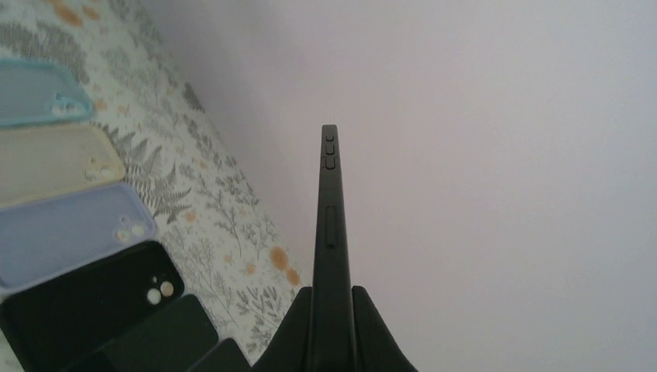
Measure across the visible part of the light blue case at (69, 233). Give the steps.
Real size ≈ 7.6 cm
Edge pixels: (57, 197), (80, 266)
Size in the image = √((80 - 57)² + (266 - 197)²) = 73 px
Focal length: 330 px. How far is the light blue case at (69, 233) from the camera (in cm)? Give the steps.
Distance from the camera = focal length · real size / size in the image = 330 · 7.6 / 73 = 34.4 cm
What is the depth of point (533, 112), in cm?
38.5
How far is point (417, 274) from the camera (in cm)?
49.8
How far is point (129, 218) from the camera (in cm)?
38.7
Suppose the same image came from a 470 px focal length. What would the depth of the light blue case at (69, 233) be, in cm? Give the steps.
Distance from the camera = focal length · real size / size in the image = 470 · 7.6 / 73 = 48.9 cm
